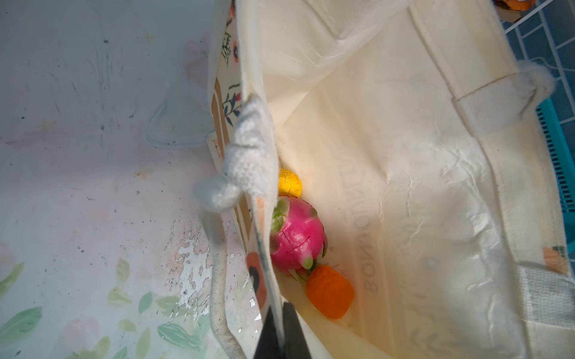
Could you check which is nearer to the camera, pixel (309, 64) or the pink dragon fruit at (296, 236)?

pixel (309, 64)

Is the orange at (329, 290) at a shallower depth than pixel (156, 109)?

yes

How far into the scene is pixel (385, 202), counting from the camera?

24.9 cm

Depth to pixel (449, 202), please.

20.1 cm

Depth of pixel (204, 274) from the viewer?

31.2 cm

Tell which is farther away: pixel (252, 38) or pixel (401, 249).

pixel (401, 249)

